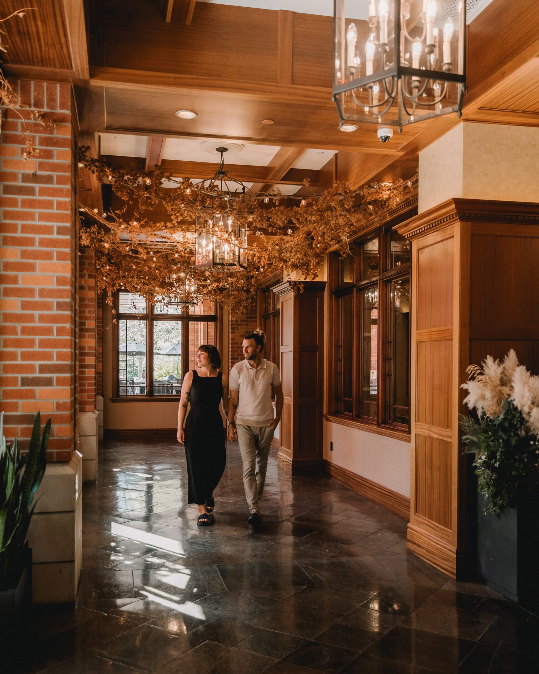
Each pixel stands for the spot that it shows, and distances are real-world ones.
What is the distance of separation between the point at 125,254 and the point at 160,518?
131 inches

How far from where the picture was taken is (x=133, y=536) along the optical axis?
432cm

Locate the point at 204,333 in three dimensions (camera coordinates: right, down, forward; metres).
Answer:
(-1.41, -0.07, 11.59)

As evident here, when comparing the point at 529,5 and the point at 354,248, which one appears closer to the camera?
the point at 529,5

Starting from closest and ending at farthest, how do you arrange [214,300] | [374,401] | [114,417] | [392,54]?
[392,54], [374,401], [214,300], [114,417]

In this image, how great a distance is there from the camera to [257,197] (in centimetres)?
510

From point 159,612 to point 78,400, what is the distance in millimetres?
1445

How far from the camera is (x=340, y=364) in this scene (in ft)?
22.9

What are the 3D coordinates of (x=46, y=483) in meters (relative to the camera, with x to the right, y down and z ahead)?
(-1.21, 0.79, 2.91)

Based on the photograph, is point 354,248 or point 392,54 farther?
point 354,248

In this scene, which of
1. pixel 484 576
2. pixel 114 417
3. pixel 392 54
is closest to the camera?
pixel 392 54

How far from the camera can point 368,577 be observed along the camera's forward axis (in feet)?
11.5

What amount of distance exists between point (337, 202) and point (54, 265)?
9.53ft

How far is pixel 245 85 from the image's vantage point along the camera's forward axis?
3.29 metres

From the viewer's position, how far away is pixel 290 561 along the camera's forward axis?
377 centimetres

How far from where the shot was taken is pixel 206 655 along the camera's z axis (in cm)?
252

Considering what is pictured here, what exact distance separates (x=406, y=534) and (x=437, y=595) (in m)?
1.20

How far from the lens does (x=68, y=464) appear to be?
3.05 meters

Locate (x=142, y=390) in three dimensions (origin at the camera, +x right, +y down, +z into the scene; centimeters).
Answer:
(-263, 111, 1116)

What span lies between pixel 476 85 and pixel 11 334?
10.3 feet

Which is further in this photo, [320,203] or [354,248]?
[354,248]

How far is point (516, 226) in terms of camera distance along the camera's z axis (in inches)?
145

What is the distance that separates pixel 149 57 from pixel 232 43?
52 cm
